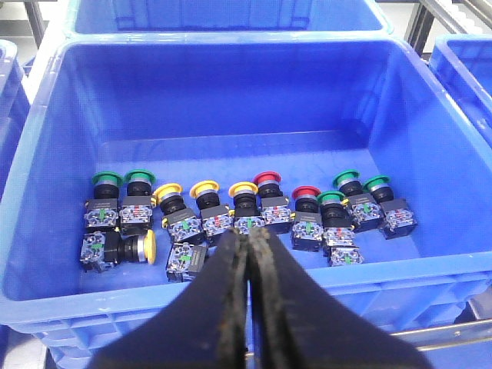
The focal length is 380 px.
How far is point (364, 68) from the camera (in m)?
0.514
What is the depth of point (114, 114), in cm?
50.7
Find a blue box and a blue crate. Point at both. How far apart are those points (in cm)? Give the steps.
Blue box: at (469, 80), depth ≈ 44.6 cm
Blue crate: at (89, 15), depth ≈ 53.8 cm
Gap in the image plane ≈ 49.3 cm
Depth gap = 53.8 − 44.6 = 9.2 cm
Distance = √(gap in the image plane² + depth gap²) = √(49.3² + 9.2²) = 50.2 cm
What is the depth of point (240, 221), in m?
0.444
